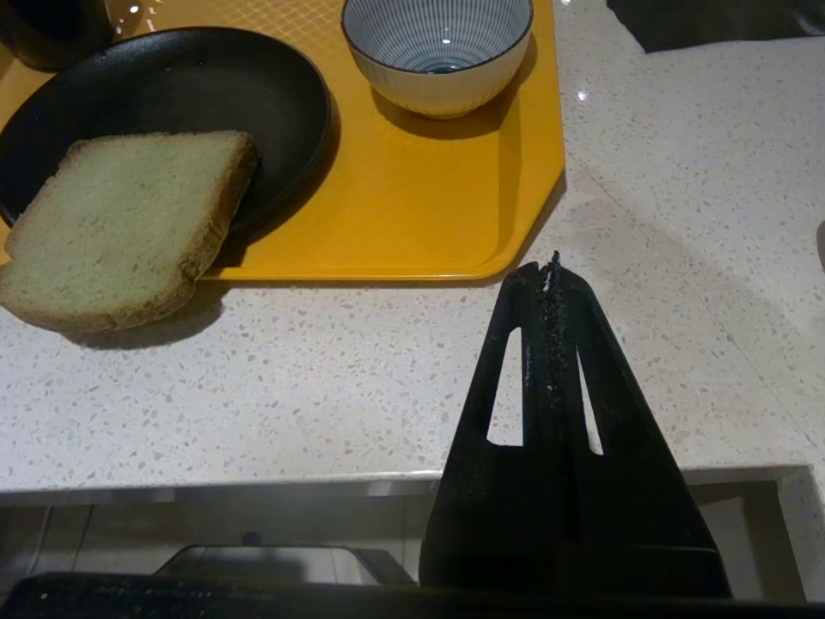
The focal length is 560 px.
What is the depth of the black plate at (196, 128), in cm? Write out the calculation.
True size ≈ 19.7 cm
Opposite edges: (7, 123), (327, 132)
Size in pixels = √((327 − 7)² + (132 − 123)²) = 320 px
Depth = focal length × true size / size in pixels = 560 × 19.7 / 320 = 34.5 cm
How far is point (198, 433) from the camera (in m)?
0.249
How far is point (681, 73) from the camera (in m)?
0.368
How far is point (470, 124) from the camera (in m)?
0.345
